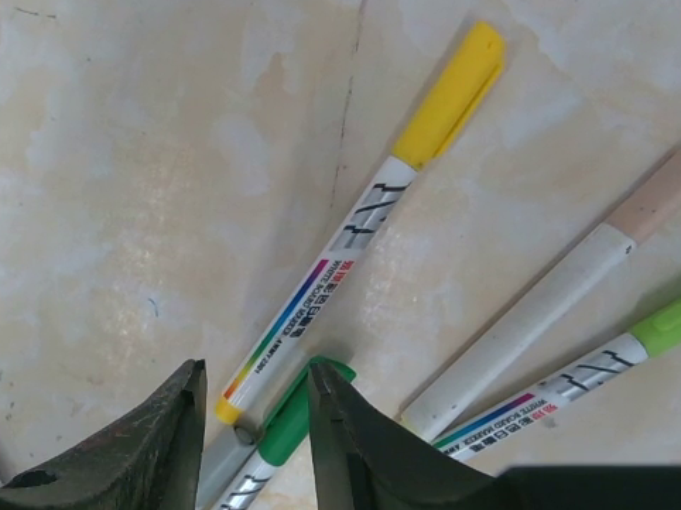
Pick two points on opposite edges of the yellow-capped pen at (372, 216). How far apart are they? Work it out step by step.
True size ≈ 14.0 cm
Edge pixels: (232, 422), (498, 34)
Size in the image = √((498 − 232)² + (422 − 34)²) = 470 px
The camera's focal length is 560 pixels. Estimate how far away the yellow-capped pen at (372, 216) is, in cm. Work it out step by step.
Depth = focal length × true size / size in the image = 560 × 14.0 / 470 = 16.7 cm
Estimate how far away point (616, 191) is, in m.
0.169
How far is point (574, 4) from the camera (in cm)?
15.6
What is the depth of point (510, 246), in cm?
17.4
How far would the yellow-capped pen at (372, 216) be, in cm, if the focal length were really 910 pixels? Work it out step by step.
Depth = focal length × true size / size in the image = 910 × 14.0 / 470 = 27.1 cm
